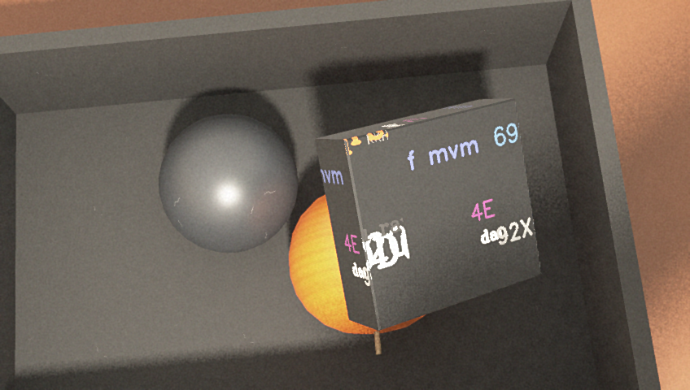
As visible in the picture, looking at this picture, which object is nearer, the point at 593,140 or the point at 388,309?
the point at 388,309

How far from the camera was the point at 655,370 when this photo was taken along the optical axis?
418 mm

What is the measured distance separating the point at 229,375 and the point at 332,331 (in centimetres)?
5.5

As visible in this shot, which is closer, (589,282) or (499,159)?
(499,159)

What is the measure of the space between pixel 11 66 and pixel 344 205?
0.620ft

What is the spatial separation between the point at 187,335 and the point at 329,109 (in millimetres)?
138

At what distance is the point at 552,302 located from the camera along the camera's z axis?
19.66 inches

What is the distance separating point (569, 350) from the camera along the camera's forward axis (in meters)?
0.492

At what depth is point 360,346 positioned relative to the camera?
49.6 centimetres

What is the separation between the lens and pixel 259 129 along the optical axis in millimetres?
472

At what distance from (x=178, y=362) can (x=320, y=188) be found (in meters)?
0.113

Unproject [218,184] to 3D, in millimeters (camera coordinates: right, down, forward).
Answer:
(-57, -5, 453)

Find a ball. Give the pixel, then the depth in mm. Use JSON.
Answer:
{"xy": [228, 183], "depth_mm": 454}

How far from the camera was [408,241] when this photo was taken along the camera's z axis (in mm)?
404

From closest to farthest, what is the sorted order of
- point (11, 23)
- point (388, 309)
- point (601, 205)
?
1. point (388, 309)
2. point (601, 205)
3. point (11, 23)

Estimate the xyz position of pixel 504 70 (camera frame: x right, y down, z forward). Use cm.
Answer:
(8.4, -6.6, 53.6)

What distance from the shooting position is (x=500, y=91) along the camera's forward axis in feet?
1.747

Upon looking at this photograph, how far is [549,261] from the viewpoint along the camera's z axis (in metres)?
0.505
